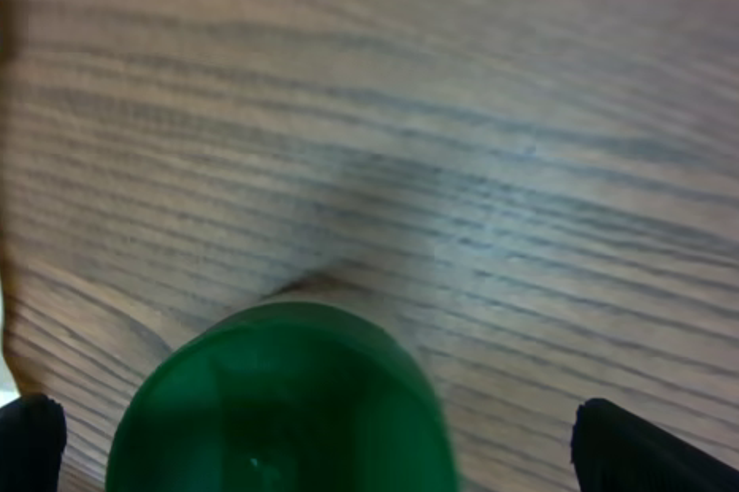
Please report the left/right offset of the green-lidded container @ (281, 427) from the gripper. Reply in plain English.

Estimate: 0.3 inches left.

